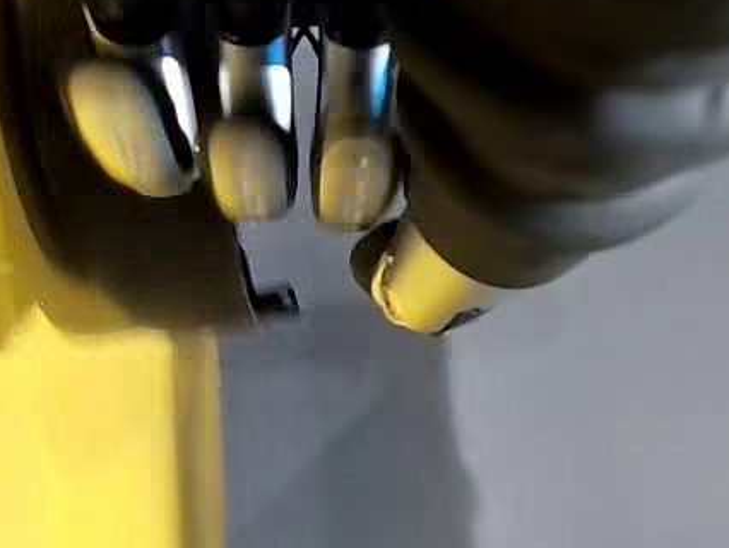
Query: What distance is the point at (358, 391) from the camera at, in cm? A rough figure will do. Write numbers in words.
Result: Sixty-four centimetres.
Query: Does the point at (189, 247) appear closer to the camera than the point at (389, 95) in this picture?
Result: No.
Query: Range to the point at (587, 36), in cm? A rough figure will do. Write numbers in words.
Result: Five centimetres.
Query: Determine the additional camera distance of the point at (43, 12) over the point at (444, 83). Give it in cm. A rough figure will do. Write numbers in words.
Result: Nine centimetres.
